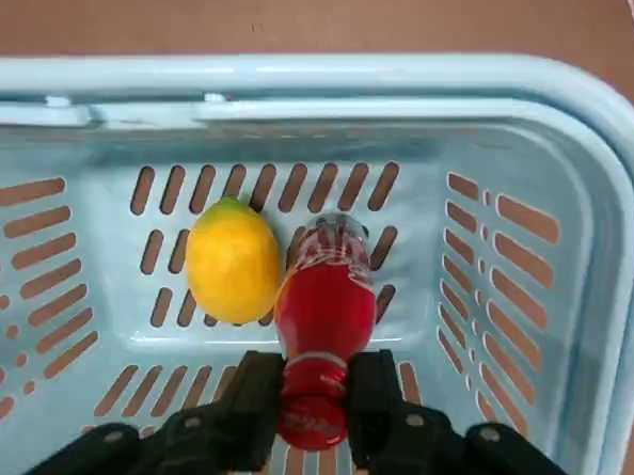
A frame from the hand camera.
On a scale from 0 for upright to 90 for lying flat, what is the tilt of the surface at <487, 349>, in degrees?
6

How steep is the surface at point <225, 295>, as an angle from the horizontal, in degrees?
7

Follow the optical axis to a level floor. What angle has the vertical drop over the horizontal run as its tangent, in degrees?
72

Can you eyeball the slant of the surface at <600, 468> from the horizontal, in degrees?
8

